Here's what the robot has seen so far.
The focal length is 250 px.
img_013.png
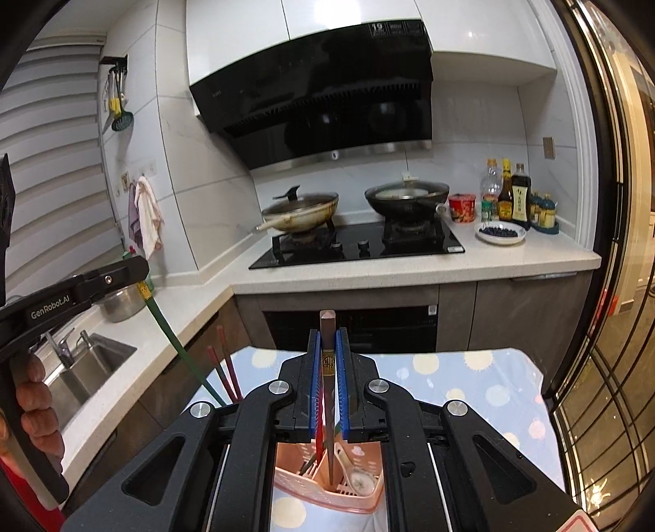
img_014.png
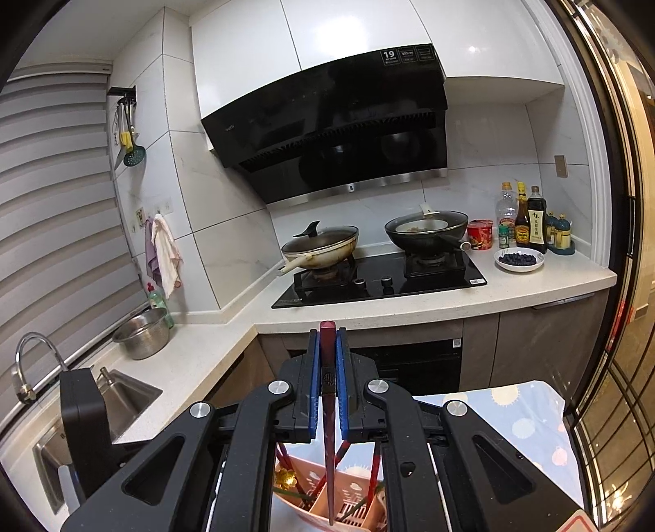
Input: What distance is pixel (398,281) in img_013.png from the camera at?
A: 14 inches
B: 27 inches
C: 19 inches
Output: B: 27 inches
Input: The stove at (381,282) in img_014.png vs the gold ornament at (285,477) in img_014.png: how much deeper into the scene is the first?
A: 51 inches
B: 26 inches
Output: B: 26 inches
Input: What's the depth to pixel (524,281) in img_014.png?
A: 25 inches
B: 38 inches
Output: A: 25 inches
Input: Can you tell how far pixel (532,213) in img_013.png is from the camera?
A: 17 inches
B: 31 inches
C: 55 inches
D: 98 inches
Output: B: 31 inches
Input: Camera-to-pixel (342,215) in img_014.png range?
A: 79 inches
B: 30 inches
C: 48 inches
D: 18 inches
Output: C: 48 inches
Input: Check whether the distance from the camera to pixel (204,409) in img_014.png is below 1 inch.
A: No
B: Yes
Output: A: No
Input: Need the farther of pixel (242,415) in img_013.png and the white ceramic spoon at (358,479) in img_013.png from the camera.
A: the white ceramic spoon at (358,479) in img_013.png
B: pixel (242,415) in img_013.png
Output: A: the white ceramic spoon at (358,479) in img_013.png
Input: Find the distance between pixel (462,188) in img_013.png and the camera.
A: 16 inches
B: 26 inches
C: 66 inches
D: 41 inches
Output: D: 41 inches
